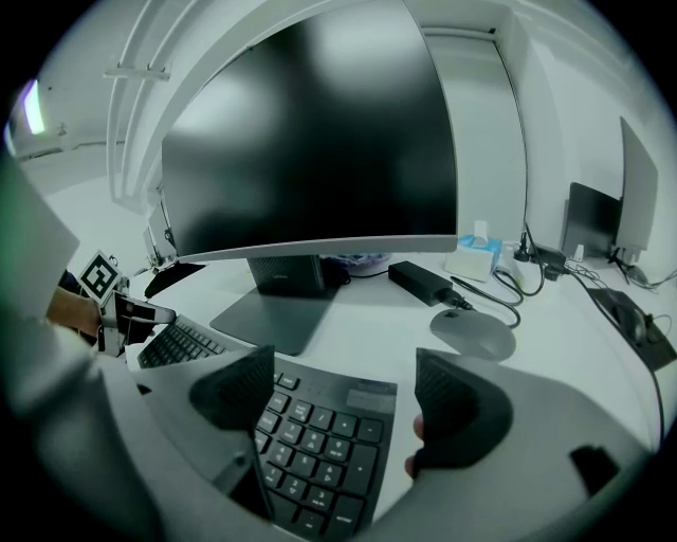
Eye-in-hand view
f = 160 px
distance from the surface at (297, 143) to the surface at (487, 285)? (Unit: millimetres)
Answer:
About 388 mm apart.
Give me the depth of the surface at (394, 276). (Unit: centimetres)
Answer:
The camera is 32.4 cm from the surface at (394, 276).
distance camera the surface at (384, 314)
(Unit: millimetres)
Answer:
239 mm, roughly.
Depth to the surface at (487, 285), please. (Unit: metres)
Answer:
Approximately 0.253 m.
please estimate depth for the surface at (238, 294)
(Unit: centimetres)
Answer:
Somewhere near 35.8 cm.
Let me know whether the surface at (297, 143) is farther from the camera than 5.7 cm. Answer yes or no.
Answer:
yes
